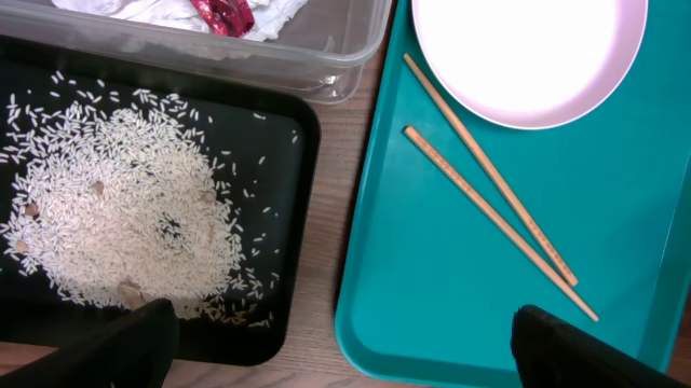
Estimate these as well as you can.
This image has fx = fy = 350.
1. How far to go forward till I'm level with the black tray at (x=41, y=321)? [millimeters]
112
2. Before approaching the black tray, how far must I move horizontally and vertically to be lined up? [millimeters] Use signs: + is right and down.
-218, 119
